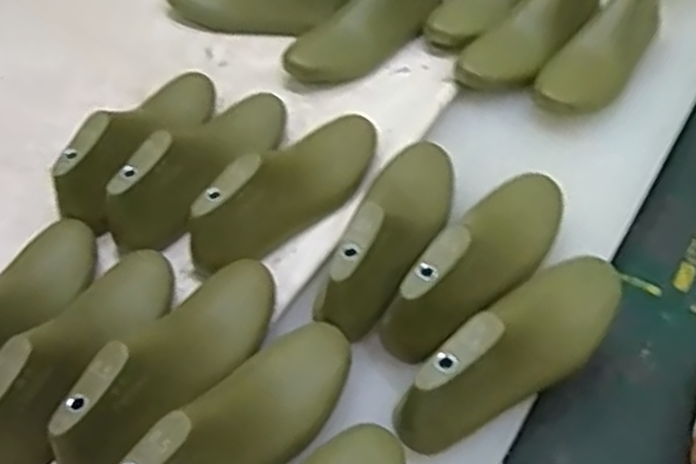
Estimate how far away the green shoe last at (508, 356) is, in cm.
60.7
